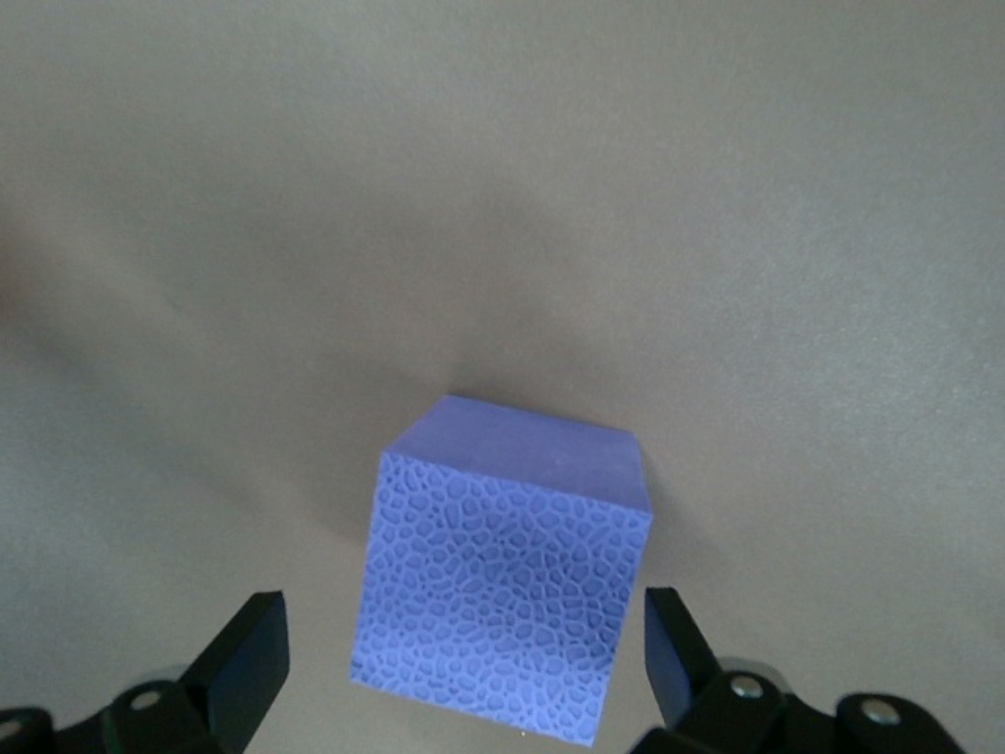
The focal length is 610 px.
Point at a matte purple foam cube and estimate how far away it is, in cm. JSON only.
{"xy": [511, 522], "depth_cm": 13.0}
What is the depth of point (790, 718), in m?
0.100
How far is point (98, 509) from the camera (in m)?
0.217
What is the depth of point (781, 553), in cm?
18.6
